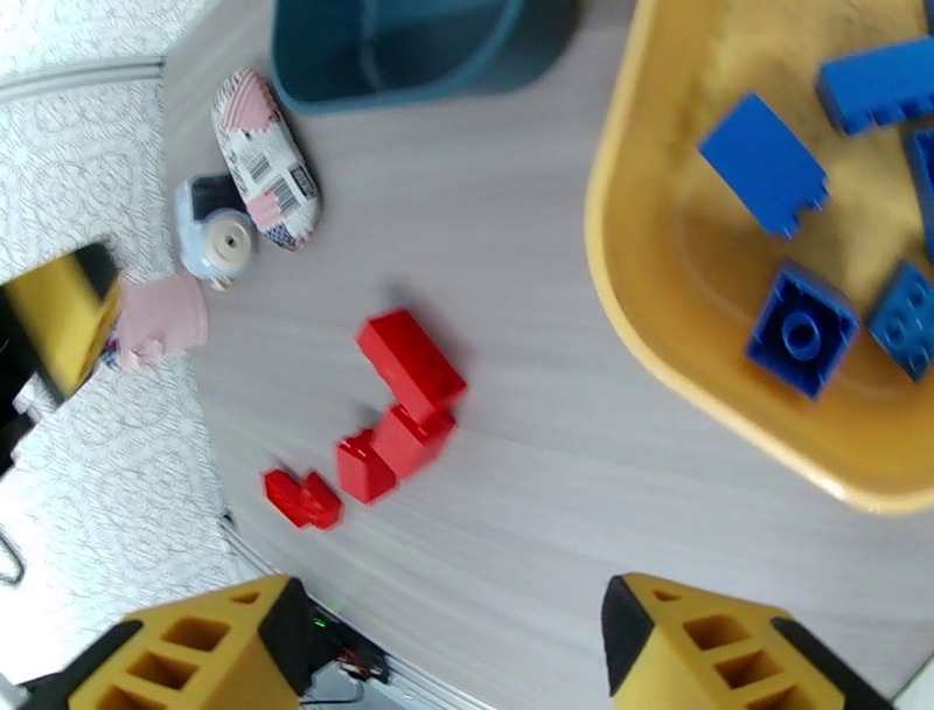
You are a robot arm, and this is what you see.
Is the small white gadget at pixel x=216, y=241 beyond where the jaws end up after a 48 centimeters advance along their pointing direction?
Options: No | Yes
No
I need the approach-axis distance from the fingertips to the striped red-white packet at pixel x=266, y=159.
Options: 80 centimeters | 28 centimeters | 47 centimeters | 16 centimeters
28 centimeters
How far across, left or right, is the small white gadget at pixel x=216, y=241 from the jaws?
Options: right by 20 centimeters | left by 20 centimeters
left by 20 centimeters
Side offset from my fingertips to the striped red-white packet at pixel x=266, y=159?
Options: left by 14 centimeters | right by 14 centimeters
left by 14 centimeters
